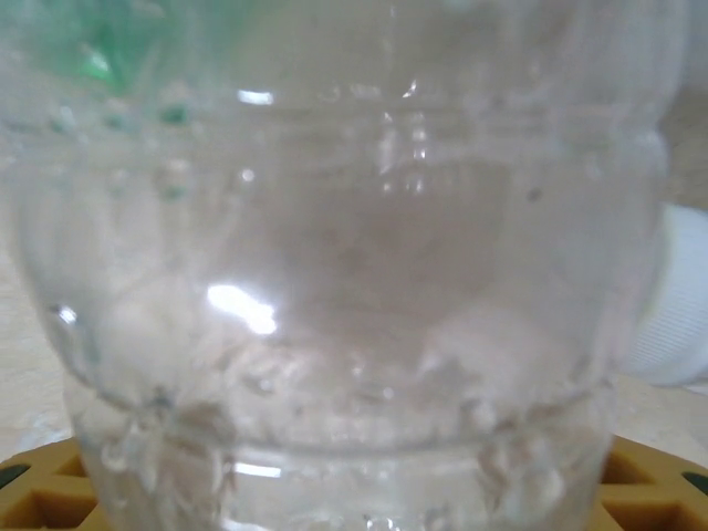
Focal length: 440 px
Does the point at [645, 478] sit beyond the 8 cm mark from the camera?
No

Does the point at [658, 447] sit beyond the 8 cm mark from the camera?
Yes

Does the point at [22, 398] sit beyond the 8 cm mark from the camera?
Yes

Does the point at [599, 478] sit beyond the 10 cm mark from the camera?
No

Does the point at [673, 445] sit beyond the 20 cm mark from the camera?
No

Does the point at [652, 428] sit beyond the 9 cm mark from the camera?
Yes

